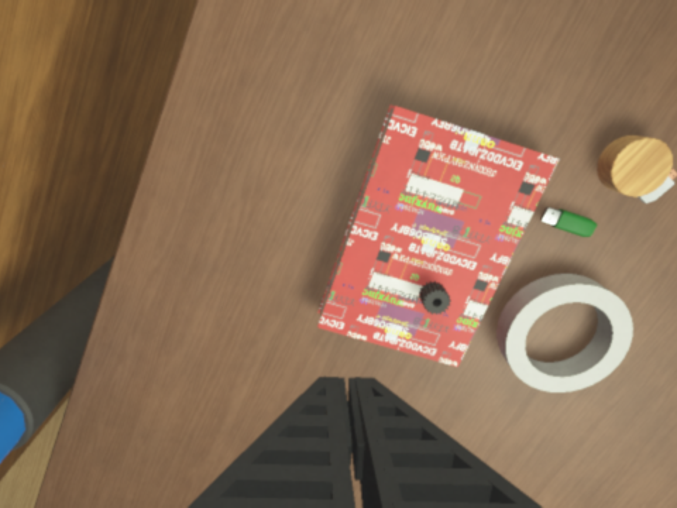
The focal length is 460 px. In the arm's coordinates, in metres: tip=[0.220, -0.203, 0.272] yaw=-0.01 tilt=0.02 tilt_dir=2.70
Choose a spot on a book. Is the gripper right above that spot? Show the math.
Book: pixel (430, 232)
Spot straight below the gripper: (328, 179)
Offset right in the picture: about 0.084 m
Offset up in the picture: about -0.036 m
Picture right, in the arm's axes = (cos(yaw), sin(yaw)) = (cos(-0.01), sin(-0.01)) = (1.000, -0.010)
Picture up, in the arm's axes = (-sin(yaw), cos(yaw)) = (0.010, 1.000)
Move = offset right * picture right + offset up * picture up = 0.084 * (1.000, -0.010) + (-0.036) * (0.010, 1.000) = (0.084, -0.037) m
Target = tip + move = (0.220, -0.203) + (0.084, -0.037) = (0.304, -0.240) m
Length of the move = sqrt(0.084^2 + (-0.037)^2) = 0.092 m
Lined up (within 0.02 m)? 0.092 >= 0.02, so no
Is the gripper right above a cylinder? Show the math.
Cylinder: pixel (635, 165)
Spot straight below the gripper: (328, 179)
Offset right in the picture: about 0.239 m
Offset up in the picture: about 0.019 m
Picture right, in the arm's axes = (cos(yaw), sin(yaw)) = (cos(-0.01), sin(-0.01)) = (1.000, -0.010)
Picture up, in the arm's axes = (-sin(yaw), cos(yaw)) = (0.010, 1.000)
Move = offset right * picture right + offset up * picture up = 0.239 * (1.000, -0.010) + 0.019 * (0.010, 1.000) = (0.239, 0.017) m
Target = tip + move = (0.220, -0.203) + (0.239, 0.017) = (0.459, -0.186) m
Length of the move = sqrt(0.239^2 + 0.017^2) = 0.240 m
Lined up (within 0.02 m)? 0.240 >= 0.02, so no
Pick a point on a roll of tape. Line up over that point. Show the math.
Roll of tape: pixel (586, 360)
Spot straight below the gripper: (328, 179)
Offset right in the picture: about 0.245 m
Offset up in the picture: about -0.162 m
Picture right, in the arm's axes = (cos(yaw), sin(yaw)) = (cos(-0.01), sin(-0.01)) = (1.000, -0.010)
Picture up, in the arm's axes = (-sin(yaw), cos(yaw)) = (0.010, 1.000)
Move = offset right * picture right + offset up * picture up = 0.245 * (1.000, -0.010) + (-0.162) * (0.010, 1.000) = (0.243, -0.164) m
Target = tip + move = (0.220, -0.203) + (0.243, -0.164) = (0.463, -0.367) m
Length of the move = sqrt(0.243^2 + (-0.164)^2) = 0.293 m
Already lined up (within 0.02 m)? 0.293 >= 0.02, so no
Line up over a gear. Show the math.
Gear: pixel (435, 298)
Spot straight below the gripper: (328, 179)
Offset right in the picture: about 0.089 m
Offset up in the picture: about -0.087 m
Picture right, in the arm's axes = (cos(yaw), sin(yaw)) = (cos(-0.01), sin(-0.01)) = (1.000, -0.010)
Picture up, in the arm's axes = (-sin(yaw), cos(yaw)) = (0.010, 1.000)
Move = offset right * picture right + offset up * picture up = 0.089 * (1.000, -0.010) + (-0.087) * (0.010, 1.000) = (0.088, -0.088) m
Target = tip + move = (0.220, -0.203) + (0.088, -0.088) = (0.308, -0.291) m
Length of the move = sqrt(0.088^2 + (-0.088)^2) = 0.124 m
Already lined up (within 0.02 m)? 0.124 >= 0.02, so no
